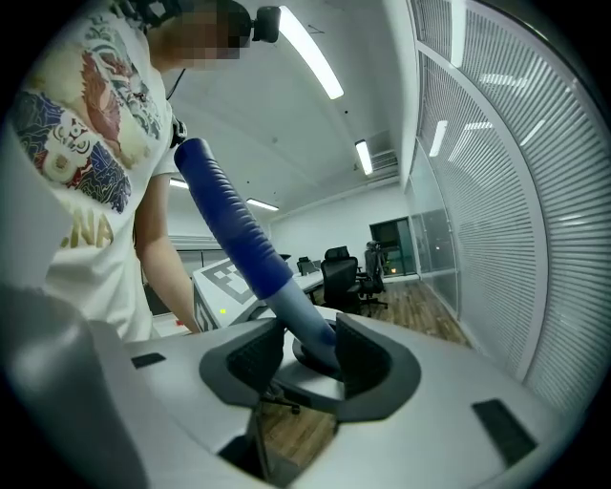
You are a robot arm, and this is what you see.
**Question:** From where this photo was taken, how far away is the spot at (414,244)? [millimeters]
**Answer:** It's 3575 millimeters away.

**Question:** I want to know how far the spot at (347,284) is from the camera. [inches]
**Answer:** 68.8 inches.

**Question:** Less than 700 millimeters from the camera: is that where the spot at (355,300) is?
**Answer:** no

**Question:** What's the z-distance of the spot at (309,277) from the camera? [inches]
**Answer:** Roughly 95.4 inches from the viewpoint.

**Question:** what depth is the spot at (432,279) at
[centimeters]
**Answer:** About 225.4 centimeters from the camera.

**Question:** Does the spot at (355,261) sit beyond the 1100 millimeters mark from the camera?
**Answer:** yes

